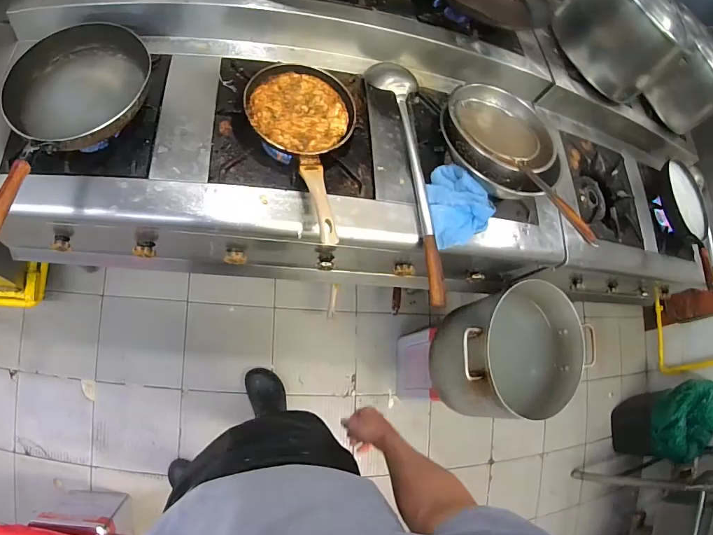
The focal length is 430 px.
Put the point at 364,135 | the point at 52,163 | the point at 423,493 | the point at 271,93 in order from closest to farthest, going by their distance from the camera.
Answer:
the point at 423,493
the point at 52,163
the point at 271,93
the point at 364,135

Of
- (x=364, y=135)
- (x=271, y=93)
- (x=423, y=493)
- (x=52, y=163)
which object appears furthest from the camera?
(x=364, y=135)

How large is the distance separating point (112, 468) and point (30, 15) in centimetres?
130.0

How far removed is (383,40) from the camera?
914mm

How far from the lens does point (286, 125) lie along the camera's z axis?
0.717 m

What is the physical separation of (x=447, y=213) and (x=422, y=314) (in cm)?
85.2

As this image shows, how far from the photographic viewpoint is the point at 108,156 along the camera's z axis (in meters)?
0.651

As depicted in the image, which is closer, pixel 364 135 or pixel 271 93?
pixel 271 93

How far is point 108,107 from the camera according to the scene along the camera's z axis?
62.3 cm

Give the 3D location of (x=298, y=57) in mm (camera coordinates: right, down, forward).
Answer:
(-103, -443, 828)

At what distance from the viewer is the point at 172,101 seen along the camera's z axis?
2.336 ft

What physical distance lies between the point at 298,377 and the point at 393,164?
33.91 inches

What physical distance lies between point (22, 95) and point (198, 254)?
46.8 cm

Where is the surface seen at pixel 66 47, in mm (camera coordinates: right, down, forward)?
(-522, -432, 601)

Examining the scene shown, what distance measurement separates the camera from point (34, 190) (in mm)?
874

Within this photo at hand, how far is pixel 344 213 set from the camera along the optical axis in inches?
29.76

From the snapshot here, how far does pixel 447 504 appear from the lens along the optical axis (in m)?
0.446

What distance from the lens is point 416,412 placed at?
147.7cm

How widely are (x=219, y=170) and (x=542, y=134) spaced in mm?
659

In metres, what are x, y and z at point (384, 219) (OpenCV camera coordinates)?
(0.052, -0.086, 0.776)

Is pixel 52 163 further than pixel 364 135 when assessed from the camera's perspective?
No

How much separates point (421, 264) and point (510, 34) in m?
0.628
